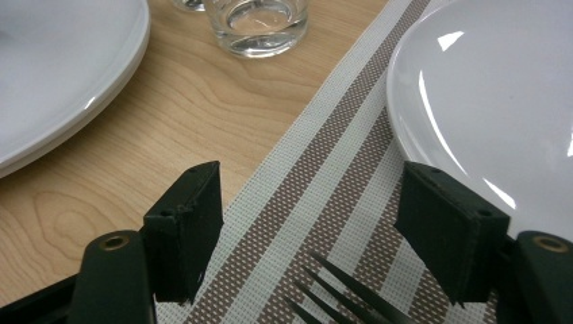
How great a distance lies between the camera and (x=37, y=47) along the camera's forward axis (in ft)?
0.666

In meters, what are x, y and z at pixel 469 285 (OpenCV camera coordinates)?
(0.042, 0.028, 0.066)

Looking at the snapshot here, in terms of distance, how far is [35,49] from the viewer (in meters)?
0.203

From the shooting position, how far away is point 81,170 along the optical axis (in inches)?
5.84

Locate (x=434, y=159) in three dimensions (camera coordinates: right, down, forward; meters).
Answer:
(0.065, -0.001, 0.128)

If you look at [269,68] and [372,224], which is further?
[269,68]

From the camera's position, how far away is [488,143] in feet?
0.447

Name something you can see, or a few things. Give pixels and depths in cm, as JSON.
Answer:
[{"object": "striped placemat", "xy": [325, 176], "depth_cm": 13.7}]

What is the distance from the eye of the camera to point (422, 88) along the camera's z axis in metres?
0.151

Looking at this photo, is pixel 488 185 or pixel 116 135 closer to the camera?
pixel 488 185

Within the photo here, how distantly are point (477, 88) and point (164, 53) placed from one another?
0.191m

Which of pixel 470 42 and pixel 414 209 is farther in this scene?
pixel 470 42

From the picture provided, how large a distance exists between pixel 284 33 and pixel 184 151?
94 mm

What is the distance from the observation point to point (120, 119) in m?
0.166

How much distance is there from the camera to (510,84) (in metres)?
0.155

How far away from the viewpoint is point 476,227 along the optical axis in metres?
0.062

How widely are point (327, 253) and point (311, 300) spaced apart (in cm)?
1.9

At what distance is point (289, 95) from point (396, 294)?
112 millimetres
